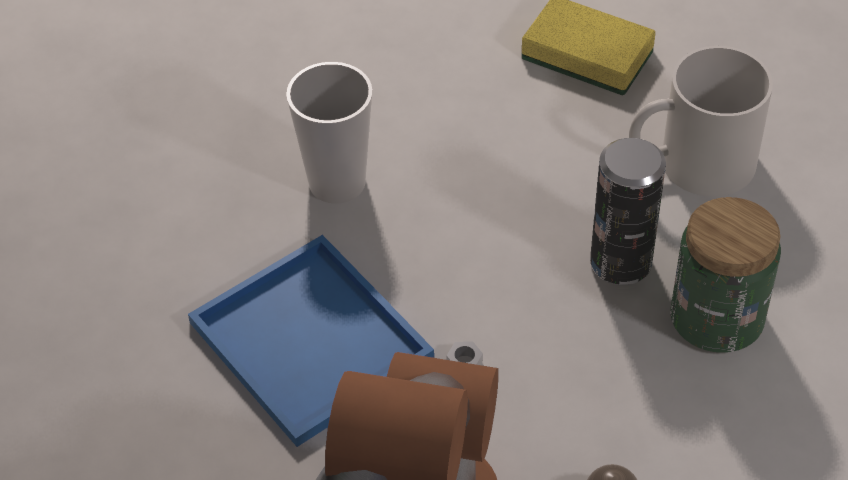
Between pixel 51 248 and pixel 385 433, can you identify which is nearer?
pixel 385 433

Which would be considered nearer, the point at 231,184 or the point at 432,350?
the point at 432,350

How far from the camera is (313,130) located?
55.23 inches

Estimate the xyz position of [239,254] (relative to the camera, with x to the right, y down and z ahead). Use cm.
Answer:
(-16.0, 1.3, 145.0)

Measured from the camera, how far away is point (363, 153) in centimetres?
145.0

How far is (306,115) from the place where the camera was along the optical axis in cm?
146.0

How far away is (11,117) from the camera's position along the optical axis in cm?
156.1

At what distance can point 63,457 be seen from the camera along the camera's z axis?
4.334ft

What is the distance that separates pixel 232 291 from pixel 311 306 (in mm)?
68

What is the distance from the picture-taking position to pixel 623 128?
153.8 centimetres

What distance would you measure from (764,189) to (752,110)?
0.106 m

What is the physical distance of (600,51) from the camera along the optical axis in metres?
1.564

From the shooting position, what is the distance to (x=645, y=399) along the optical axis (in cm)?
134.7

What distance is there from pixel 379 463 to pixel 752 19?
0.827 metres

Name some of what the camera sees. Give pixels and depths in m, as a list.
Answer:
- mug [708,137]: 1.427 m
- tray [304,334]: 1.390 m

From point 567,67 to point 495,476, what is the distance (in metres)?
0.467

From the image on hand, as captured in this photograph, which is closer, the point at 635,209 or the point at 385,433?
the point at 385,433

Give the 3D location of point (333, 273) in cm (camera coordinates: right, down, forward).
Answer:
(-7.8, 2.9, 143.1)
